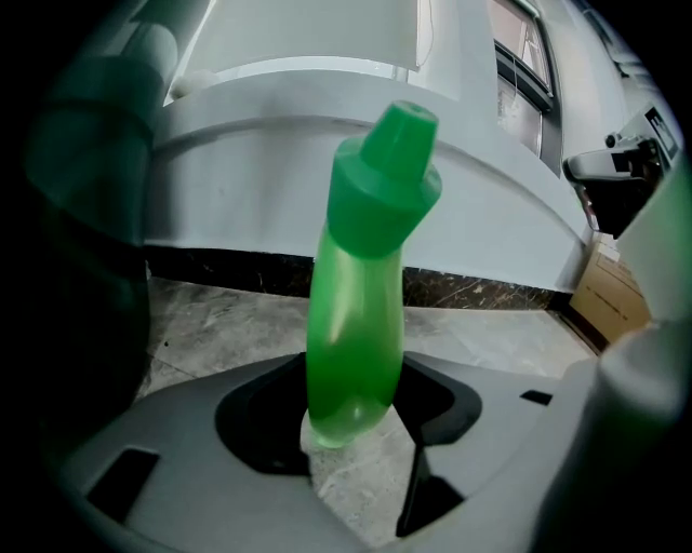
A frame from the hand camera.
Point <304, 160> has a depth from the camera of 9.2 inches.
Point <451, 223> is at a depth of 11.0 inches.
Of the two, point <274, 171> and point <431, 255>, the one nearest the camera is point <274, 171>.
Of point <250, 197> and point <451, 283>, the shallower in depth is point <250, 197>.
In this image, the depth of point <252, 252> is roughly 11.7 inches.
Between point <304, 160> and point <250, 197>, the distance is 4.6 inches.
